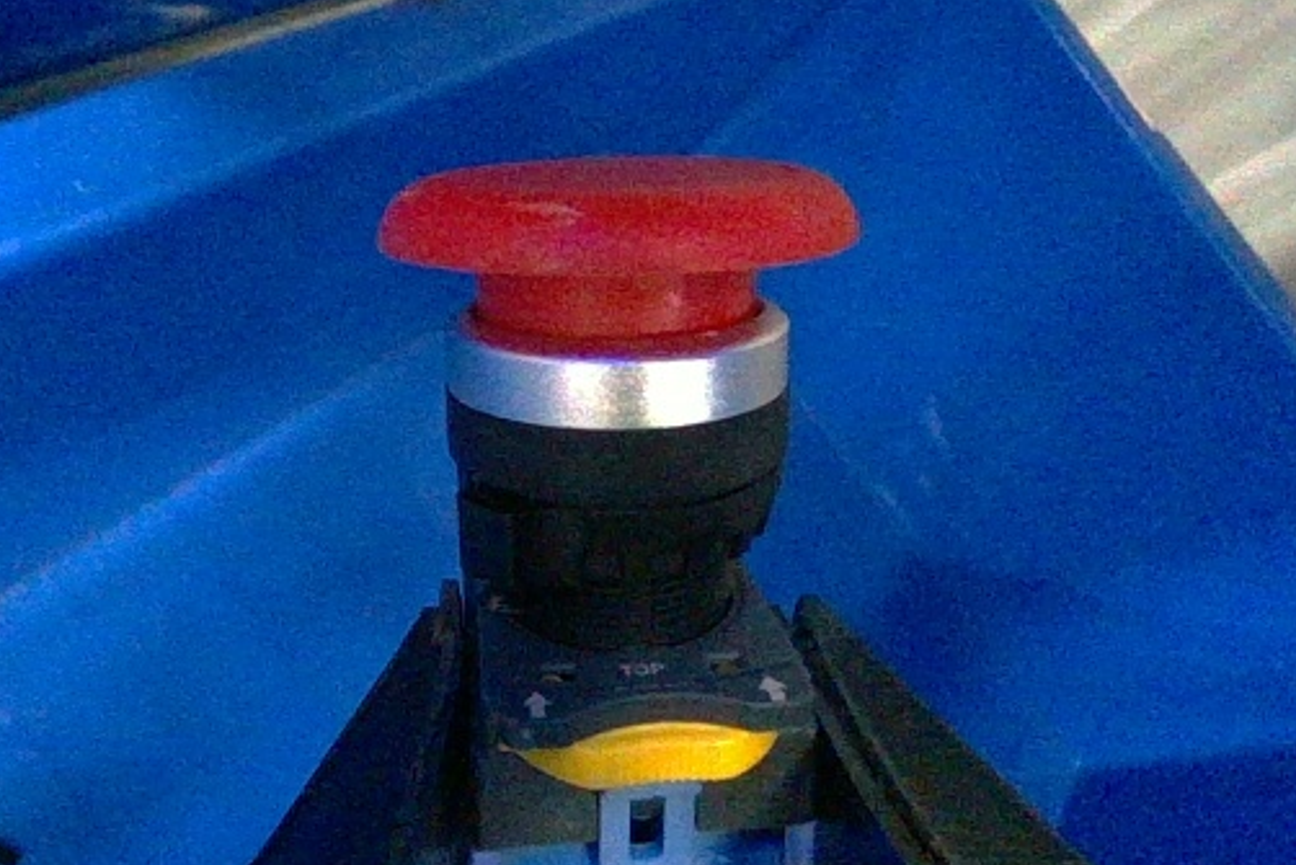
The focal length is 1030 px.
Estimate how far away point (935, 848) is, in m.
0.067
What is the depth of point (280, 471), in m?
0.313
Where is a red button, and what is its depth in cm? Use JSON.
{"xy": [613, 251], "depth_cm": 7.3}
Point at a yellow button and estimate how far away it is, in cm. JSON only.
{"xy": [649, 752], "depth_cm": 7.6}
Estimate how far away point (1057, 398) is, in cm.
38.6
